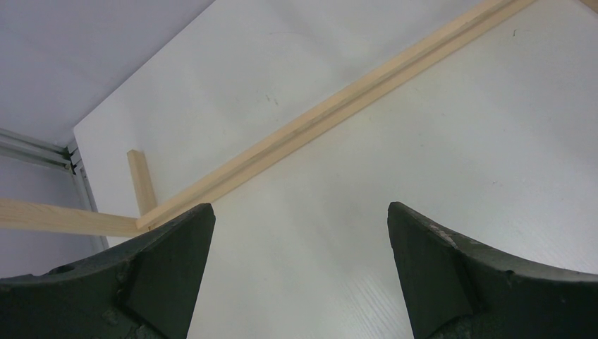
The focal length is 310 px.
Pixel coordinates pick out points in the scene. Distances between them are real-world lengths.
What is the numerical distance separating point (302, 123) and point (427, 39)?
0.167 m

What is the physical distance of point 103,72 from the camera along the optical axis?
520 mm

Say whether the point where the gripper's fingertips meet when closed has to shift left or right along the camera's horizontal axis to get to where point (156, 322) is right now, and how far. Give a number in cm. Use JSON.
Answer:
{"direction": "left", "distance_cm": 4.2}

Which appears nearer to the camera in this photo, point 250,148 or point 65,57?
point 250,148

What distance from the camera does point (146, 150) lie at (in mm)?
485

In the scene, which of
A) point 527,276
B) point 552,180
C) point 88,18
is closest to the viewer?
point 527,276

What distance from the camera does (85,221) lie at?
326mm

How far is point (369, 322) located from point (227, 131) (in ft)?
1.003

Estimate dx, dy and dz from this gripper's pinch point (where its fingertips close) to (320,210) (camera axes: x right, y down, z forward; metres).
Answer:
(0.022, 0.029, 0.213)

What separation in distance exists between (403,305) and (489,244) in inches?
4.12

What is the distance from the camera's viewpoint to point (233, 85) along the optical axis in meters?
0.461

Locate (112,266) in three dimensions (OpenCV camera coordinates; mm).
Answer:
(-47, 24, 74)

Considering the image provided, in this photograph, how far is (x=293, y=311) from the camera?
341 mm

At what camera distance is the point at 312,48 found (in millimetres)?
431

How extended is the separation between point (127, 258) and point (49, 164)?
25.25 inches

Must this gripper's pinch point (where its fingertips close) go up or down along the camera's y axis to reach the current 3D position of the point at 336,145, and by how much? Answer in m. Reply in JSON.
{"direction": "up", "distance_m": 0.050}

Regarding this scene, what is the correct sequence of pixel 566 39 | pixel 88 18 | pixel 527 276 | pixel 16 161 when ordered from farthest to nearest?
1. pixel 16 161
2. pixel 88 18
3. pixel 566 39
4. pixel 527 276

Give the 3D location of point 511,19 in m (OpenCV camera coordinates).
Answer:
(0.240, -0.174, 0.349)

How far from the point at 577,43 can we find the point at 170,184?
0.527 m

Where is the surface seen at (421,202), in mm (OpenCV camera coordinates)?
(127, 34, 328)

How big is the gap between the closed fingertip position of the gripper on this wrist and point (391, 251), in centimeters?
21.1

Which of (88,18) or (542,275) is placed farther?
(88,18)

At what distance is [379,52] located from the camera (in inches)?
15.50

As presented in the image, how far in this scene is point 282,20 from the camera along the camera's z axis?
18.24 inches

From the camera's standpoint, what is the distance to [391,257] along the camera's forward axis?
1.061ft

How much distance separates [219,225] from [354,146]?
0.666ft

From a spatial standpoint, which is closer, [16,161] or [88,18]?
[88,18]
